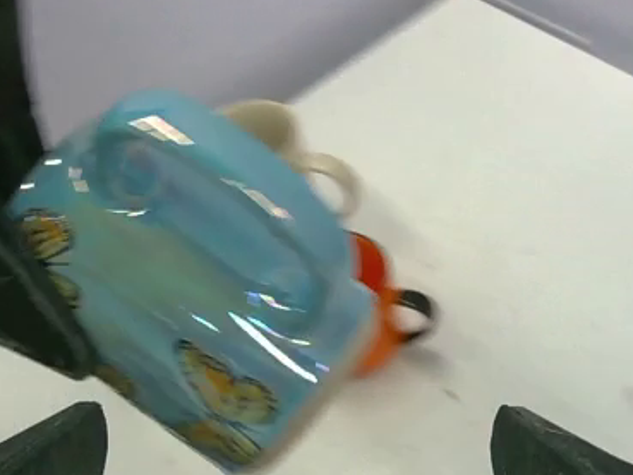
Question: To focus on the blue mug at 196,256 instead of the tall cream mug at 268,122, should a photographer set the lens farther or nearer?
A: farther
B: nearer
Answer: B

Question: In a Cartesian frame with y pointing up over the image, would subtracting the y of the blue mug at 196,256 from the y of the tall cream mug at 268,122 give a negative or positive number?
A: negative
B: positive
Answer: B

